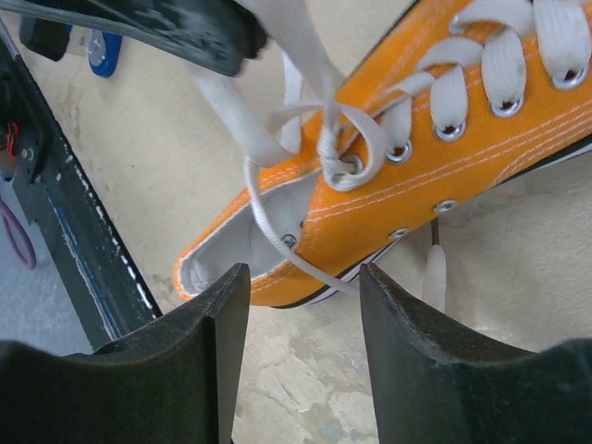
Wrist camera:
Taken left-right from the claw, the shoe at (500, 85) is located 2.2 in to the right.
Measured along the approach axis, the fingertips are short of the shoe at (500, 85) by 0.7 in.
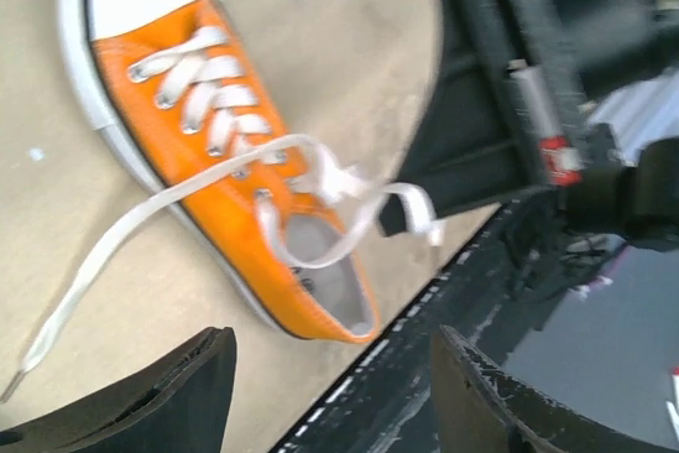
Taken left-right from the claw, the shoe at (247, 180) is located 2.0 in to the left.
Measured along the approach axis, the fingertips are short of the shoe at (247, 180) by 5.2 in.
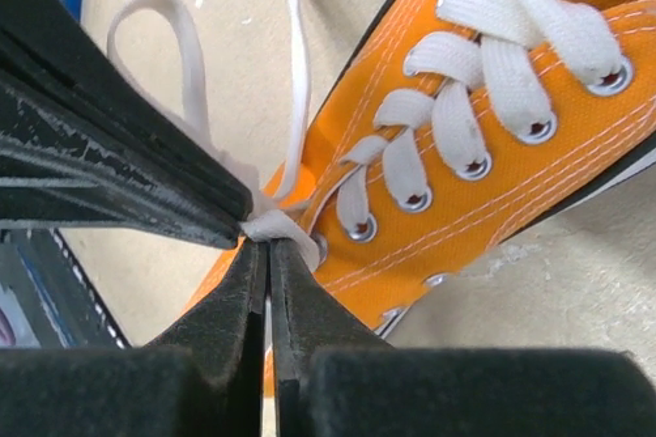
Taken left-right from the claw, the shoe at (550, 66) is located 2.4 in to the right.
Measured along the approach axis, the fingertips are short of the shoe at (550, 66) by 0.5 in.
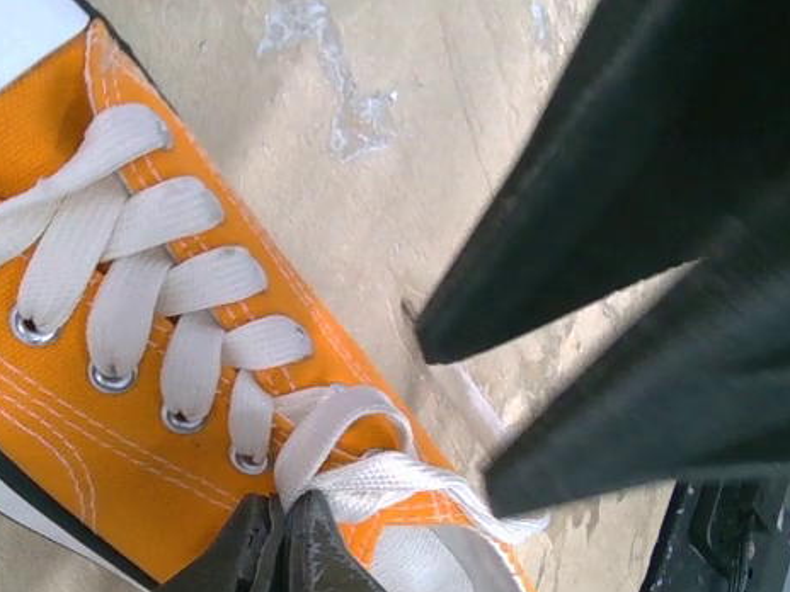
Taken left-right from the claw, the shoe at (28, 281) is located 1.8 in to the left.
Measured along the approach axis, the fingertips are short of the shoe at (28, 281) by 0.8 in.
